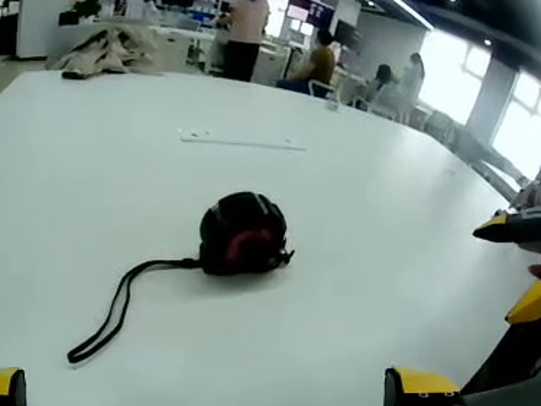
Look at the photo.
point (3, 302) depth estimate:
191 mm
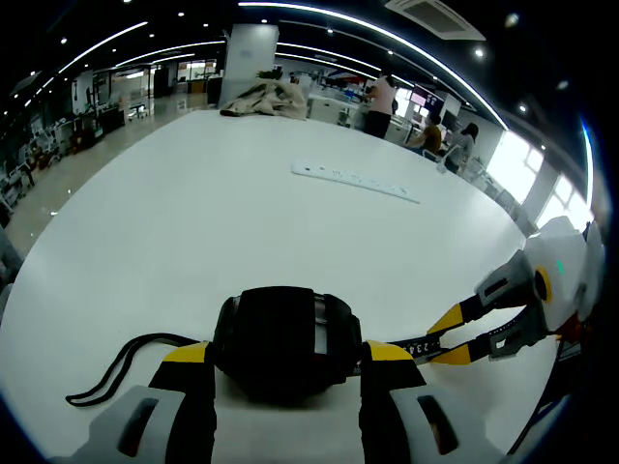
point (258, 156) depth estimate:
392 mm
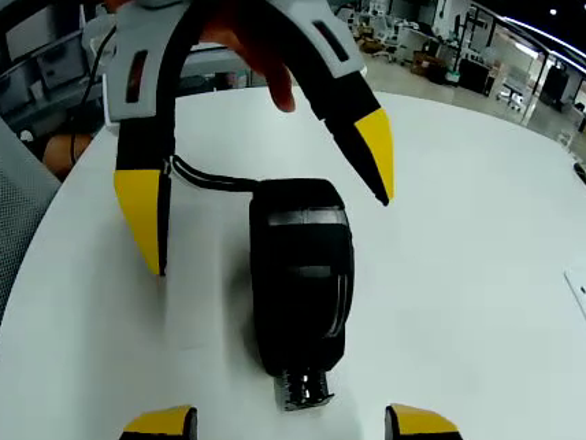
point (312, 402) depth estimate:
125 mm
